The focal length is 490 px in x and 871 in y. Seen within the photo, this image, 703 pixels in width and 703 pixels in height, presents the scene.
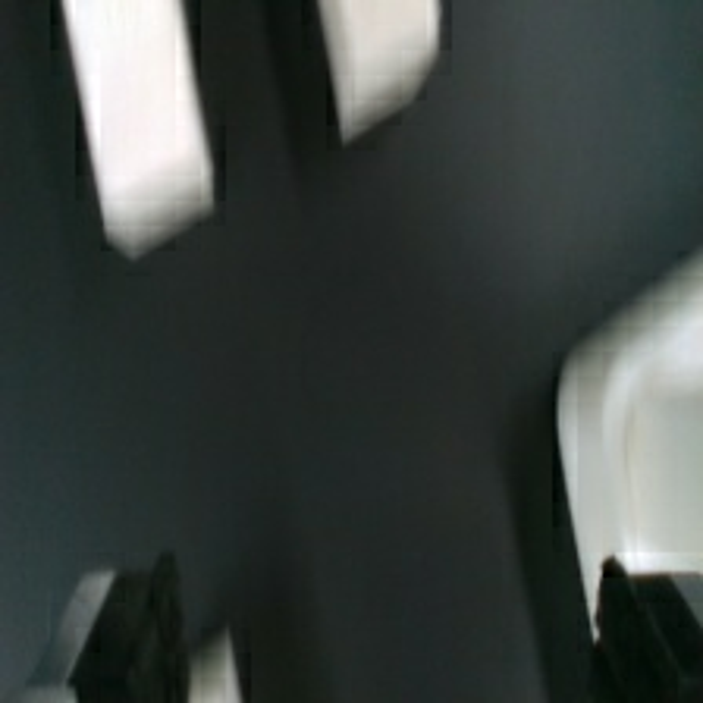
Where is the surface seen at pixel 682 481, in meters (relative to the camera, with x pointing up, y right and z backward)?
(-0.031, 0.132, -0.201)

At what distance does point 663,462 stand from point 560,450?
4.0cm

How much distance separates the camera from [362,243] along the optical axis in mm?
193

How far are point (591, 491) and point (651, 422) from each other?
1.15 inches

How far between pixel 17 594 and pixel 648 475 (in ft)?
0.777

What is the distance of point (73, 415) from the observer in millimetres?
176

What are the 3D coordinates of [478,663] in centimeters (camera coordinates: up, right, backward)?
(-7.2, 4.9, -20.0)

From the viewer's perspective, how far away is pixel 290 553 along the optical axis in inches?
7.40

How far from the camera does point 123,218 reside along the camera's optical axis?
0.149 meters

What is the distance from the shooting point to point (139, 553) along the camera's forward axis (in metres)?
0.179

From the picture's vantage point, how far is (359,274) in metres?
0.193

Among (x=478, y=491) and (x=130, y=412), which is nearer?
(x=130, y=412)

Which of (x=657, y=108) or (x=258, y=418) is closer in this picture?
(x=258, y=418)

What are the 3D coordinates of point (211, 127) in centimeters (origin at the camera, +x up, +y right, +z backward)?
(4.5, -5.3, -18.2)

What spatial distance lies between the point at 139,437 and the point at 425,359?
0.355ft

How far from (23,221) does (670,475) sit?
0.250m

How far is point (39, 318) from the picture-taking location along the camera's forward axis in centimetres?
17.4

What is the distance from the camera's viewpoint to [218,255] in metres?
0.184

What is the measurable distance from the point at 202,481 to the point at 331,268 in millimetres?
66

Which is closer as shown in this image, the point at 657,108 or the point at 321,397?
the point at 321,397

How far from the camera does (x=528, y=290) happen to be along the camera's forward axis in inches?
8.04
